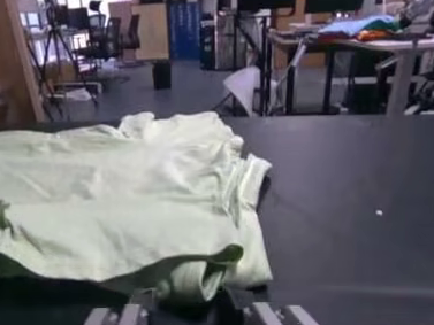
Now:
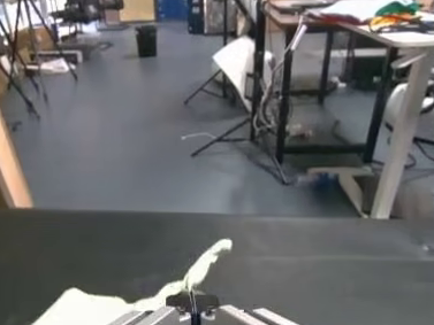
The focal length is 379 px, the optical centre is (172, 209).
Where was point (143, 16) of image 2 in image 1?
[158, 55]
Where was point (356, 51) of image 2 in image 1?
[355, 79]
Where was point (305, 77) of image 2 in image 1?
[310, 103]
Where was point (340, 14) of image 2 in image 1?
[333, 31]
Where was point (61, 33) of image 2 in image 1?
[82, 69]
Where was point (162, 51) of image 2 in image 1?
[176, 84]
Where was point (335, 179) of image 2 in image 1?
hidden
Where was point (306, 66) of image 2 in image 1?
[310, 93]
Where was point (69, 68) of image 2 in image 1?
[91, 97]
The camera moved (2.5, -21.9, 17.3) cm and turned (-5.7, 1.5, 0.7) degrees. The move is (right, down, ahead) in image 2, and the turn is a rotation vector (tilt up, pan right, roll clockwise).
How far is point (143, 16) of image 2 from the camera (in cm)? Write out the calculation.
Match in image 1: (158, 55)
Lens distortion: small
Corrected for the turn = (158, 55) rotated by (5.7, -1.5, -0.7) degrees = (145, 9)
Disparity in y = 9 − 16 = -7 px, too small to triangulate
Depth by eye ≈ 696.4 cm
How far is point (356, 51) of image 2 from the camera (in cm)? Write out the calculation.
Match in image 1: (355, 79)
Lens distortion: small
Corrected for the turn = (355, 79) rotated by (5.7, -1.5, -0.7) degrees = (348, 35)
Disparity in y = 35 − 51 = -16 px
Pixels from centre = 35 − 209 = -174 px
Depth = (focal length × move down − pixels from centre × move ahead) / disparity = (379 × (-21.9) − (-174) × 17.3) / (-16) = (-8300.1 − (-3010.2)) / (-16) = -5289.9 / (-16) = 330.6 cm
